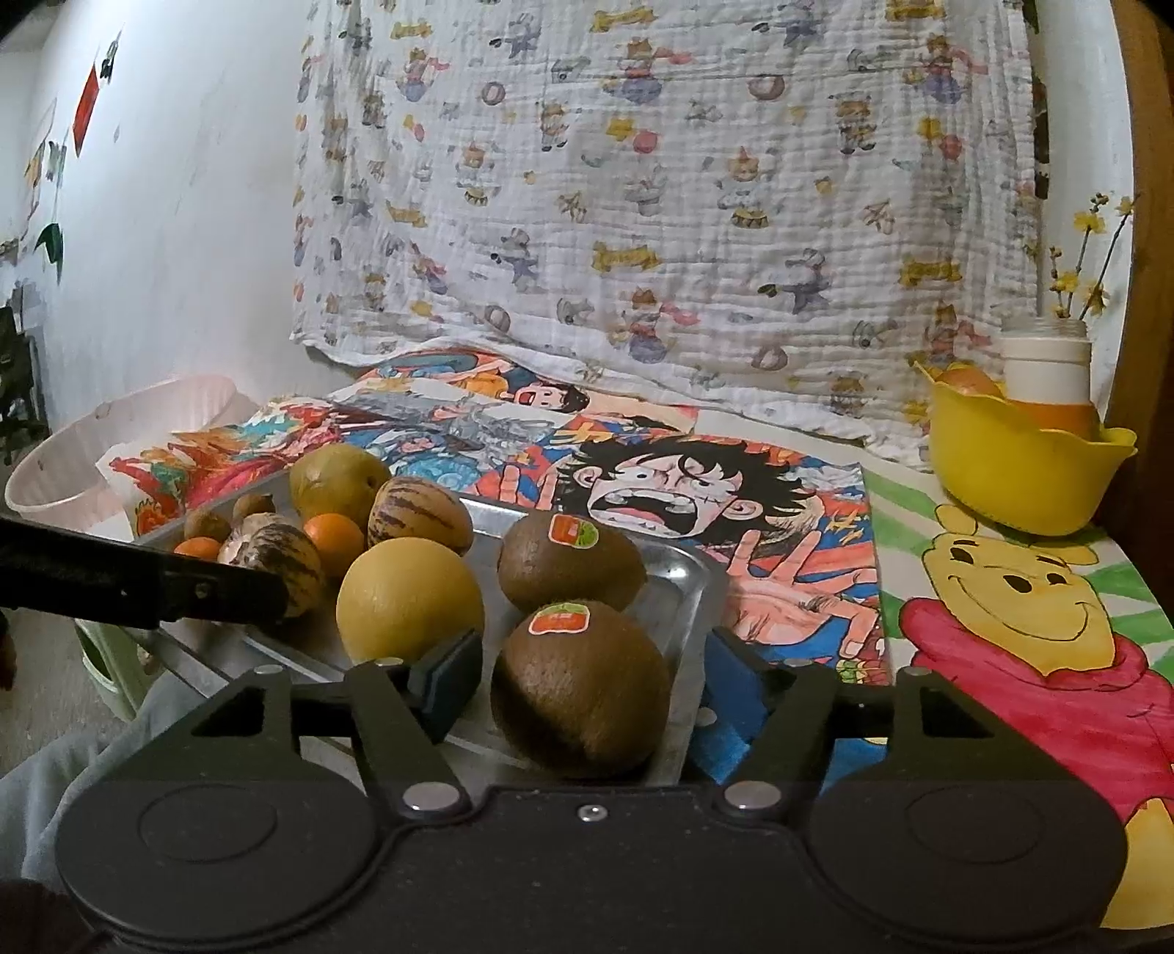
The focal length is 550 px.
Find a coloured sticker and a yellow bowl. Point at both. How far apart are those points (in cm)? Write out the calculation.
Coloured sticker: pixel (564, 617), depth ≈ 16.6 cm
Yellow bowl: pixel (1037, 481), depth ≈ 30.3 cm
Offset across the image ≈ 33.5 cm
Depth offset = 30.3 - 16.6 = 13.7 cm
Total distance = sqrt(offset across the image^2 + depth offset^2) = sqrt(33.5^2 + 13.7^2) = 36.2 cm
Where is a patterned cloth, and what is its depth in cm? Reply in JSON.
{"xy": [748, 207], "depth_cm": 46.0}
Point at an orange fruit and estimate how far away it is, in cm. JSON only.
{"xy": [336, 534], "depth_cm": 24.5}
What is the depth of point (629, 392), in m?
0.571
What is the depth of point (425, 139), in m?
0.563
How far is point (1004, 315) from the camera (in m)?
0.404
